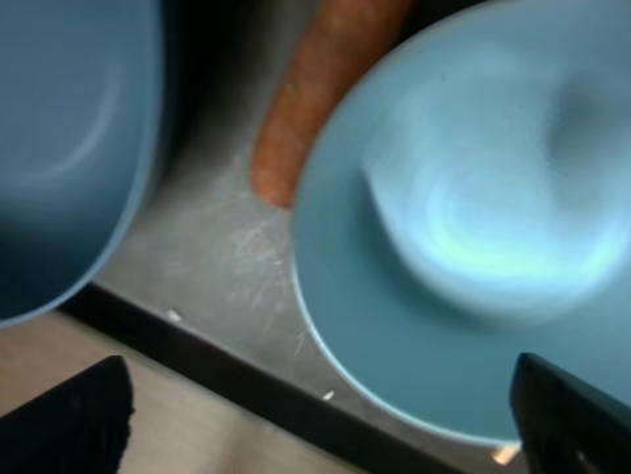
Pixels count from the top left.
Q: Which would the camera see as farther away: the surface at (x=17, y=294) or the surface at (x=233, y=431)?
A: Of the surface at (x=17, y=294) and the surface at (x=233, y=431), the more distant from the viewpoint is the surface at (x=233, y=431).
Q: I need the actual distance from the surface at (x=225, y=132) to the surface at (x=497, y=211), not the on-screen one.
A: The distance of the surface at (x=225, y=132) from the surface at (x=497, y=211) is about 104 mm.
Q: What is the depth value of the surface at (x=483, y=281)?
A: The camera is separated from the surface at (x=483, y=281) by 164 mm.
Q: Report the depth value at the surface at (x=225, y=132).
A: By my estimate, the surface at (x=225, y=132) is 161 mm from the camera.
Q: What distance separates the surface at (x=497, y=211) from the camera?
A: The surface at (x=497, y=211) has a depth from the camera of 153 mm.
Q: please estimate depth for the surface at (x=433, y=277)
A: From the lens, the surface at (x=433, y=277) is about 164 mm away.
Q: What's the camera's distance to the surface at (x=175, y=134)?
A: The estimated depth of the surface at (x=175, y=134) from the camera is 164 mm.
